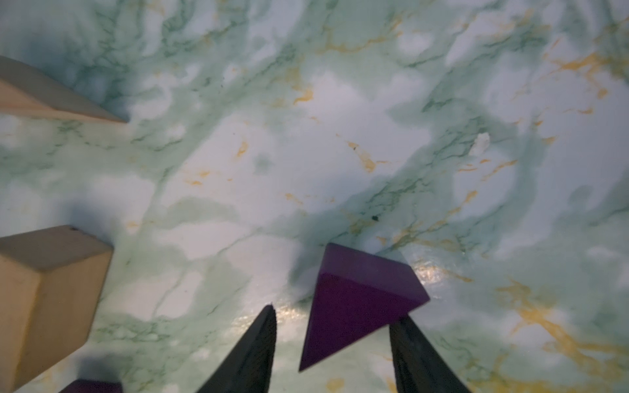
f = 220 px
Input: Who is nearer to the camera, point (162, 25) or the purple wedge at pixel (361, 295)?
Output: purple wedge at pixel (361, 295)
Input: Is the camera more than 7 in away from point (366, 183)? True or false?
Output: False
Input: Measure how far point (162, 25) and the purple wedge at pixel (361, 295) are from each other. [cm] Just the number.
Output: 14.6
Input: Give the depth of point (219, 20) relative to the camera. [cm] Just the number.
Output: 10.4
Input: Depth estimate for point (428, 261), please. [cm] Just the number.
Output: 10.7
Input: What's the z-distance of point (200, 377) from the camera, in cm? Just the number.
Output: 11.9
